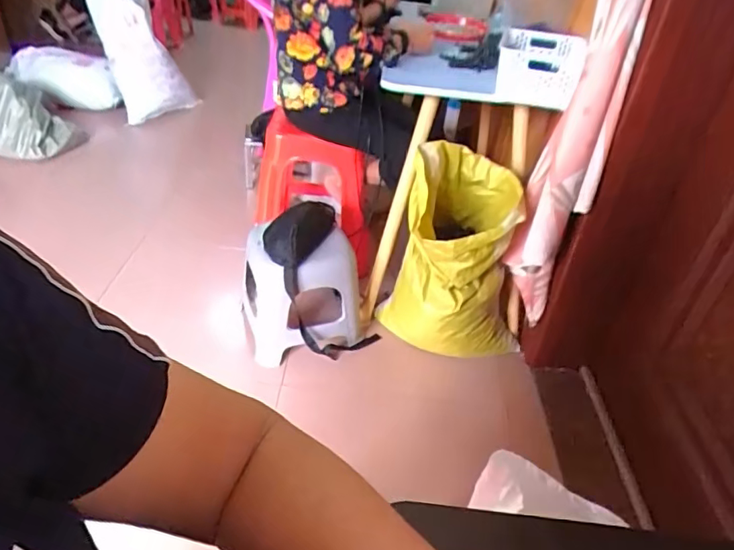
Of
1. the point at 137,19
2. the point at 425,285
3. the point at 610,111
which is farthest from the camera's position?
the point at 137,19

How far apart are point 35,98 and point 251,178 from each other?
974 mm

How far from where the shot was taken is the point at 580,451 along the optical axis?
5.325 ft

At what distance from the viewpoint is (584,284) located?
1.370 meters

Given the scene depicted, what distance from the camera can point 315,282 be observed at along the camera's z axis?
141.7 centimetres

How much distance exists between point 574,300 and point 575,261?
14.9 centimetres

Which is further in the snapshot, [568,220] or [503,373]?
[503,373]

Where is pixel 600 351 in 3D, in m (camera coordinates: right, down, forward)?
(0.660, 0.216, 1.489)

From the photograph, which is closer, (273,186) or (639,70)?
(639,70)

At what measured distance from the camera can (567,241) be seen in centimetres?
127.5

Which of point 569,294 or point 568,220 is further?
point 569,294

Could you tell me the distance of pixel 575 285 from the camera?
1.381 meters

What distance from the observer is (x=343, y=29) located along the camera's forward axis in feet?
4.760

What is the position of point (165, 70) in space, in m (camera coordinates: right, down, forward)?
(-0.940, -0.956, 2.452)

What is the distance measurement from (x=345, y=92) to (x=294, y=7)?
0.801 ft

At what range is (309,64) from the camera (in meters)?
1.429

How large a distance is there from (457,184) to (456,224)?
0.197 metres

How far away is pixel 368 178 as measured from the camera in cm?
172.5

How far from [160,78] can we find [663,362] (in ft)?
7.625

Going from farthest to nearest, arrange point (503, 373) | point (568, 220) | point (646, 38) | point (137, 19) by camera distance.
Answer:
point (137, 19)
point (503, 373)
point (568, 220)
point (646, 38)

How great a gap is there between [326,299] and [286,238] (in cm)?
23.1

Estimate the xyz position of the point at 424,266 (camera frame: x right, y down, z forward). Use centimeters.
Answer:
(14.9, -2.2, 137.0)

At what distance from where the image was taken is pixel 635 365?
144.7 centimetres
